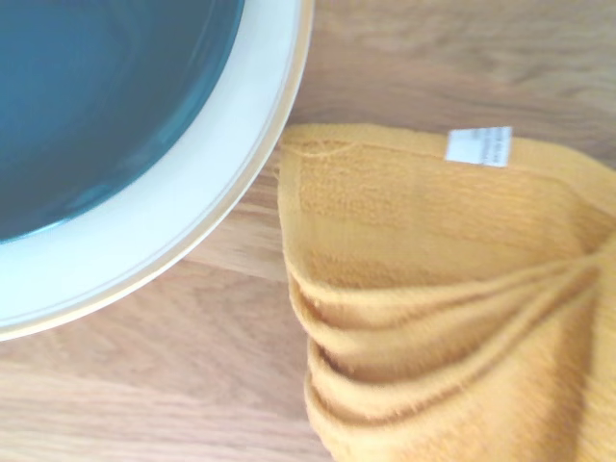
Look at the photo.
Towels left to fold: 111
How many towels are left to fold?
111 towels

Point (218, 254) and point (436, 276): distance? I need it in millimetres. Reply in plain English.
Straight line: 87 mm.

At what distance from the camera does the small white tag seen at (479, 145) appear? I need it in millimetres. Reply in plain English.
The camera is 238 mm from the small white tag seen at (479, 145).

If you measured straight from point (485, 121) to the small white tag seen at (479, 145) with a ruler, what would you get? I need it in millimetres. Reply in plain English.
Looks like 13 mm.

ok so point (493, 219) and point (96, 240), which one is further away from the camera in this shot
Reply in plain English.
That's point (493, 219).

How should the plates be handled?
Gently, keeping them level

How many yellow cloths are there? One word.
One

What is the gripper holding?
No gripper is visible, and nothing is seen being held.

